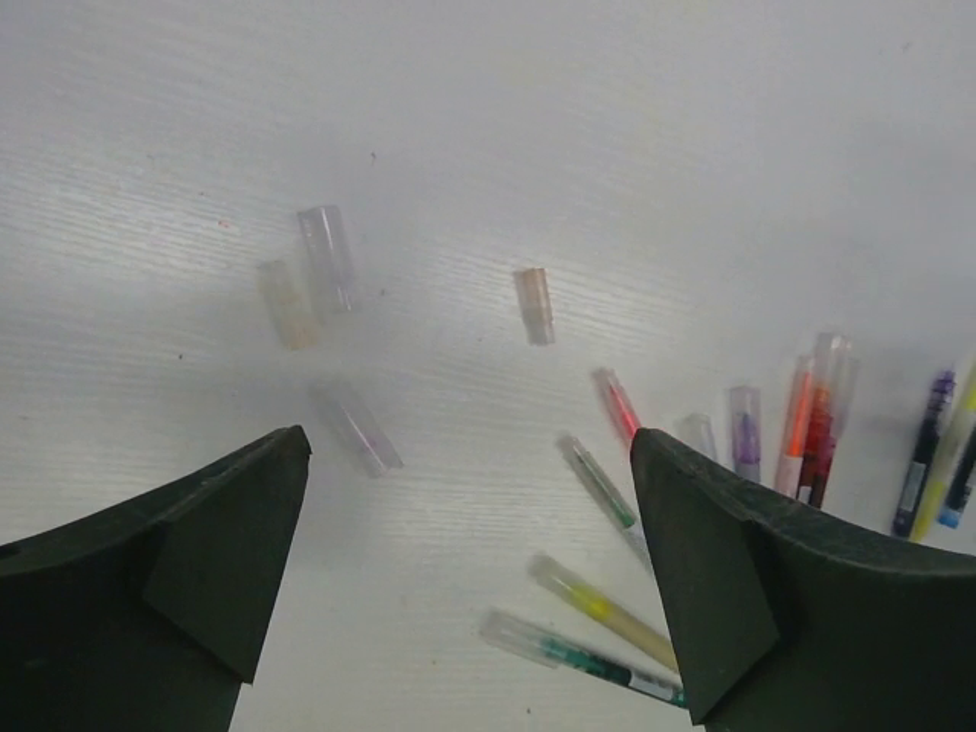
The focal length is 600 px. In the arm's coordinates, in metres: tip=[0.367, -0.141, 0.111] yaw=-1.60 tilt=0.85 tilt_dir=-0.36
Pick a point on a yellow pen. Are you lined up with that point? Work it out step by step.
Yellow pen: at (546, 571)
Where the gripper would land if lowered straight down: (393, 393)
Error right in the picture ≈ 0.070 m
Error up in the picture ≈ -0.087 m
Picture right, in the arm's axes = (cos(yaw), sin(yaw)) = (cos(-1.60), sin(-1.60)) = (-0.029, -1.000)
Picture up, in the arm's axes = (-sin(yaw), cos(yaw)) = (1.000, -0.029)
Move = error right × picture right + error up × picture up = 0.070 × (-0.029, -1.000) + (-0.087) × (1.000, -0.029) = (-0.089, -0.067) m
Goal = tip + move = (0.367, -0.141) + (-0.089, -0.067) = (0.278, -0.208) m
Length of the move = √((-0.089)² + (-0.067)²) = 0.111 m
Lined up (within 0.02 m)? 0.111 ≥ 0.02, so no
